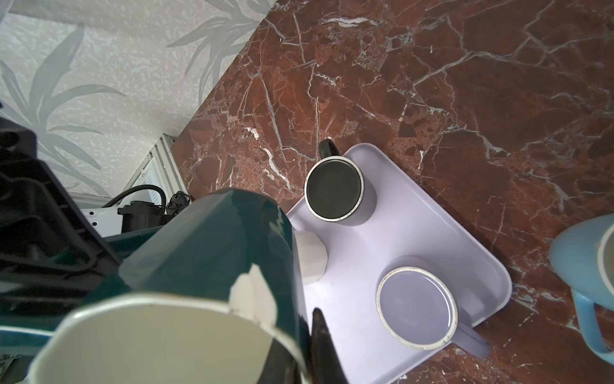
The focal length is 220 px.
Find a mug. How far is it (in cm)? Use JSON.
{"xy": [340, 194], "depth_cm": 27.1}
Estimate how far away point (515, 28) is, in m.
0.30
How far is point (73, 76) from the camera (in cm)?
47.8
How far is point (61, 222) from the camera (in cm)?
9.7
